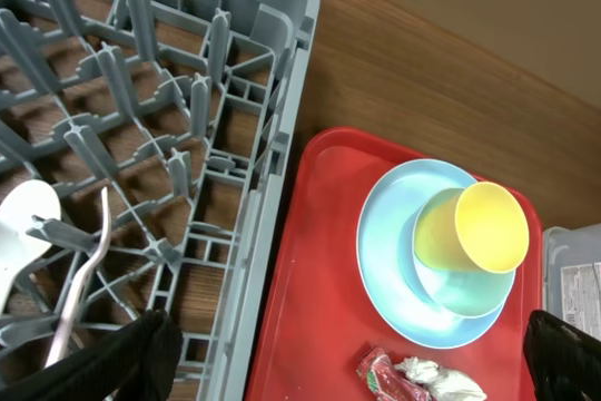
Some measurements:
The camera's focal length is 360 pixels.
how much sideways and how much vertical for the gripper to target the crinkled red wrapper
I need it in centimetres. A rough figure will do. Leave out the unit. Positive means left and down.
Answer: -3, +20
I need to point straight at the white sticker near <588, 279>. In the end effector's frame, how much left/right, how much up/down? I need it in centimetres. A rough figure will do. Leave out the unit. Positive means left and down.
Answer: -25, +16
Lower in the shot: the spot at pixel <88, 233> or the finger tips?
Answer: the finger tips
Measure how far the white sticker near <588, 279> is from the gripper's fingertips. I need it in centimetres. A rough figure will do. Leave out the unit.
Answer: 37
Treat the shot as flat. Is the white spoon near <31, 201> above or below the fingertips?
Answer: above
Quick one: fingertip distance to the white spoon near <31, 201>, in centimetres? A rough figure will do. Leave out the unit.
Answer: 24
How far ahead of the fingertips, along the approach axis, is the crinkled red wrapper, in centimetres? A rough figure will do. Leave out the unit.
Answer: 14
